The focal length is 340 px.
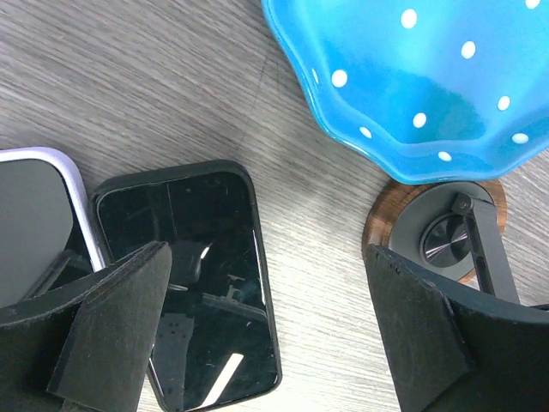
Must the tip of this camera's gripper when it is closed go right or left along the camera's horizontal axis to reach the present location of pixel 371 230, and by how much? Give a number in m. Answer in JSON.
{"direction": "right", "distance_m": 0.057}

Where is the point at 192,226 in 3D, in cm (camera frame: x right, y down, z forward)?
(-4.0, 0.9, 16.2)

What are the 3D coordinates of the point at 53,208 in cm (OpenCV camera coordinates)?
(-9.5, 0.0, 14.3)

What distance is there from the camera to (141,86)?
5.63 inches

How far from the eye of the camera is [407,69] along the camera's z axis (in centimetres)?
15.6

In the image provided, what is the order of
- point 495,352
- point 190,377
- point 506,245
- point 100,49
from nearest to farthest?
point 495,352, point 100,49, point 190,377, point 506,245

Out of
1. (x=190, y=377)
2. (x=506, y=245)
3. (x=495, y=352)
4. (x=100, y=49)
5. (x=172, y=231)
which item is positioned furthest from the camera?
(x=506, y=245)

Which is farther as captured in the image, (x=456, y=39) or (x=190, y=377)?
(x=190, y=377)

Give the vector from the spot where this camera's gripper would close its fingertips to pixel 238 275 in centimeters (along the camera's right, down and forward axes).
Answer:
(-1.6, 1.8, 2.8)

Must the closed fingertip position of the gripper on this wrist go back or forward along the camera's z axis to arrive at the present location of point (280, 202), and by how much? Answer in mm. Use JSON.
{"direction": "forward", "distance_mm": 27}

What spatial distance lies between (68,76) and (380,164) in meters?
0.14

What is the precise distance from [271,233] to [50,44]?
0.13m

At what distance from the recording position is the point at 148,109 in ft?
0.48

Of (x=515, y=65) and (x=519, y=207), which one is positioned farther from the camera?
(x=519, y=207)

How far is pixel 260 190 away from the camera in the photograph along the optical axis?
171 mm

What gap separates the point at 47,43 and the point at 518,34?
20.9 cm

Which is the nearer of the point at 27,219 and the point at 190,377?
the point at 27,219

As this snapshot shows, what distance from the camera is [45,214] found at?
0.472 ft

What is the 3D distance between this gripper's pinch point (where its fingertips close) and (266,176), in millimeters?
40

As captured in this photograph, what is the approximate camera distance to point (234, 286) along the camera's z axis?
0.18m

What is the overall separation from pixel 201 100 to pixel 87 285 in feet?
0.30

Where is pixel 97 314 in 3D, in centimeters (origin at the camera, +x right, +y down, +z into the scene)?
(-4.6, 2.7, 8.6)

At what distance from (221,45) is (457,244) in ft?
0.54

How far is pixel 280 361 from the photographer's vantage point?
20.5 cm

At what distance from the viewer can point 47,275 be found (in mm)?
154

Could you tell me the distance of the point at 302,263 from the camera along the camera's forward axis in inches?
7.60
